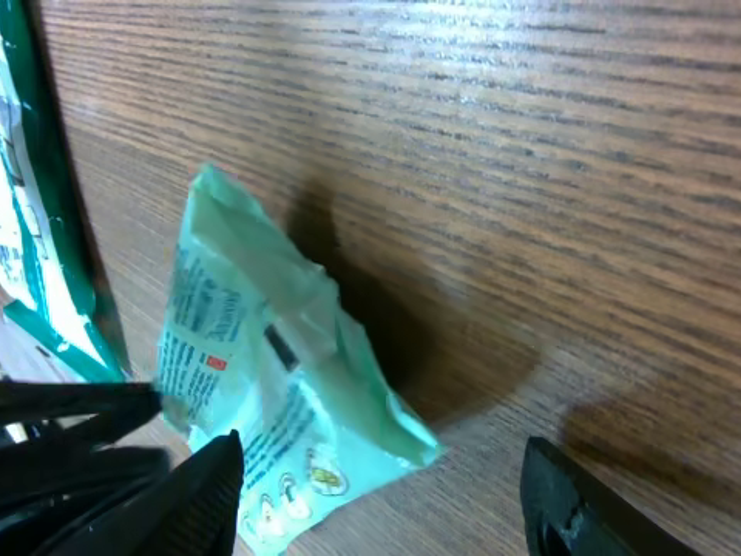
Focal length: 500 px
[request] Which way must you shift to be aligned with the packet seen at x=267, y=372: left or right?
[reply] Left.
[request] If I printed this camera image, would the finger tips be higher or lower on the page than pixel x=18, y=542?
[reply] Higher.
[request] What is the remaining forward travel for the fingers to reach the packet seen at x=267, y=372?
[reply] 19 millimeters.
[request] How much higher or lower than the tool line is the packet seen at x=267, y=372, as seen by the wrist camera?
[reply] 6 millimeters up.
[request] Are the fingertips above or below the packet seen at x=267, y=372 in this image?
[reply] Below.
